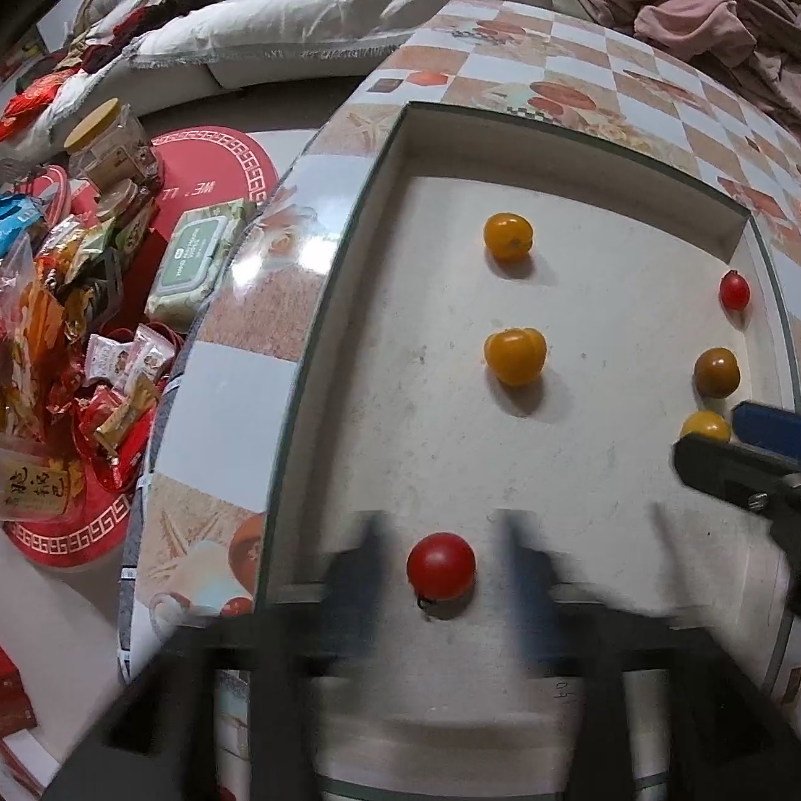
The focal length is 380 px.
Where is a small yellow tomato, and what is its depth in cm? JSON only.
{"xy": [508, 235], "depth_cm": 14.3}
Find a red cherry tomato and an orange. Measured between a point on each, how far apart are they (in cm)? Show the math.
Red cherry tomato: pixel (443, 560), depth ≈ 10.7 cm
Orange: pixel (515, 353), depth ≈ 12.6 cm
Offset in the image plane ≈ 6.8 cm
Depth offset = 12.6 - 10.7 = 1.9 cm
Distance = √(offset in the image plane² + depth offset²) = √(6.8² + 1.9²) = 7.1 cm
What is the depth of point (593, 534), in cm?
13.3
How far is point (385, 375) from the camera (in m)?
0.14
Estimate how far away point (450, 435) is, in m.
0.14
